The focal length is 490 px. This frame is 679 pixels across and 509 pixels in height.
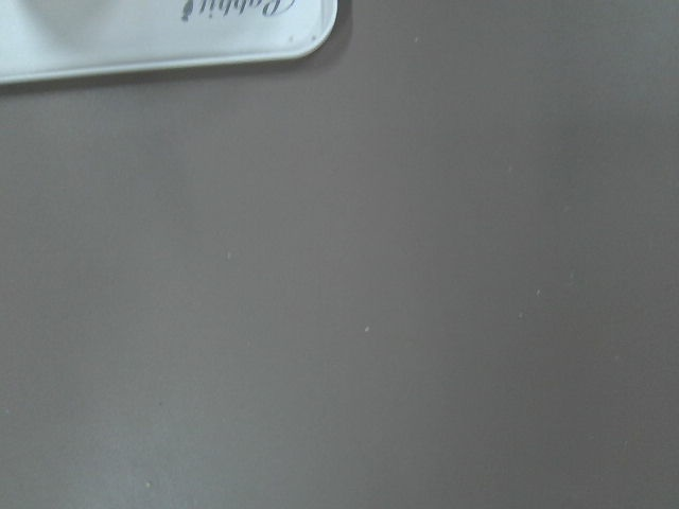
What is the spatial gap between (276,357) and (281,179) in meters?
0.128

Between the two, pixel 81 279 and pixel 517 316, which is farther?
pixel 81 279

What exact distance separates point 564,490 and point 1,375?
0.419 meters

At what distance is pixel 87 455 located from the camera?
1.204ft

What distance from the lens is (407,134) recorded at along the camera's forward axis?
13.68 inches

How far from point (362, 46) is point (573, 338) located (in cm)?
25.1

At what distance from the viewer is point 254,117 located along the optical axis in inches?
14.07

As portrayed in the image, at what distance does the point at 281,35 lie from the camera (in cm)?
35.4

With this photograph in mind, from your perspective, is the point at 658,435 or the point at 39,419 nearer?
the point at 658,435

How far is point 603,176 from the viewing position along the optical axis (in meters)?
0.336

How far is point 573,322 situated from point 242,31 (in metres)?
0.311

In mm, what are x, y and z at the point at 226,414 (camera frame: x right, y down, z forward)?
(-82, 114, 358)

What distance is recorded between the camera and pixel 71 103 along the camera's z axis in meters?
0.370

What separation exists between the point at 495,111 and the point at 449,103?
0.107ft

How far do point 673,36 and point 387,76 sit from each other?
194mm

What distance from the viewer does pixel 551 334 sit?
0.338m

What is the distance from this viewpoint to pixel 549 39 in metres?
0.339

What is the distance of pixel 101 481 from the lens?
0.366m

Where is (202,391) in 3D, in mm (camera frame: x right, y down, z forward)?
(-100, 98, 359)

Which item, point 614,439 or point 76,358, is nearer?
point 614,439

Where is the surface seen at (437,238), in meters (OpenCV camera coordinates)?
(0.068, -0.014, 0.345)
